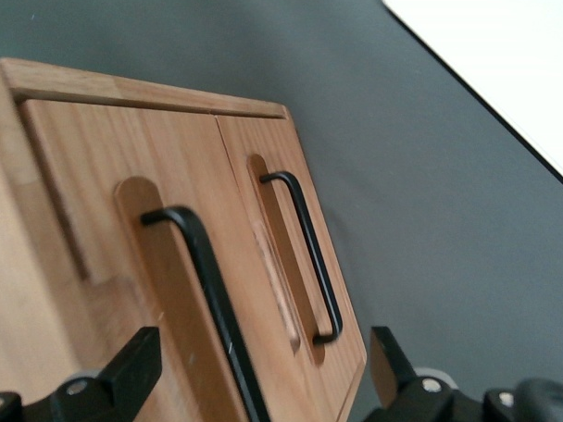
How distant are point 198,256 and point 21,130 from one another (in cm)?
10.0

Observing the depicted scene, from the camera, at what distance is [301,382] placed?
307mm

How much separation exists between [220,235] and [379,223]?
0.22 metres

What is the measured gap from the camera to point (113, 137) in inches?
7.87

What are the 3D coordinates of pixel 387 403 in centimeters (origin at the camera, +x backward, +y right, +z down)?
(-10.6, 3.2, 5.8)

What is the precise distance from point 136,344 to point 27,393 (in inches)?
3.36

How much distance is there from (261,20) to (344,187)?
8.60 inches

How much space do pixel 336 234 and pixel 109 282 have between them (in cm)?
30.5

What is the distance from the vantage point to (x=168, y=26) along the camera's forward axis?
465 mm

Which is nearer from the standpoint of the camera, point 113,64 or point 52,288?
point 52,288

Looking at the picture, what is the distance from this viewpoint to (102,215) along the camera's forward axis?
0.18m

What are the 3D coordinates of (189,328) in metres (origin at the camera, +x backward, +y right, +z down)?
(-0.205, -0.053, 0.068)

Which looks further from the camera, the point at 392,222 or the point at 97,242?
the point at 392,222

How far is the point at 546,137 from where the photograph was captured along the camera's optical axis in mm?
327

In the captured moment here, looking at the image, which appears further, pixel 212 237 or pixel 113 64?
pixel 113 64

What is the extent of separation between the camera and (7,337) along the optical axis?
0.16m

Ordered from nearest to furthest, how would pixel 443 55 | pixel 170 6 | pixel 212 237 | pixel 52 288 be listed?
pixel 52 288
pixel 212 237
pixel 443 55
pixel 170 6

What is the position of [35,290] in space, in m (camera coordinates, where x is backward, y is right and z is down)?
(-0.153, -0.106, 0.034)

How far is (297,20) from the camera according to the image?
399mm

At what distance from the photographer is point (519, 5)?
31.8 cm

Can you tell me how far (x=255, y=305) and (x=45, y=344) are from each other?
0.15 m

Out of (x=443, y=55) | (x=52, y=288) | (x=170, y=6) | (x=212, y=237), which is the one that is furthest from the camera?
(x=170, y=6)

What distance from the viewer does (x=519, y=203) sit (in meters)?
0.35
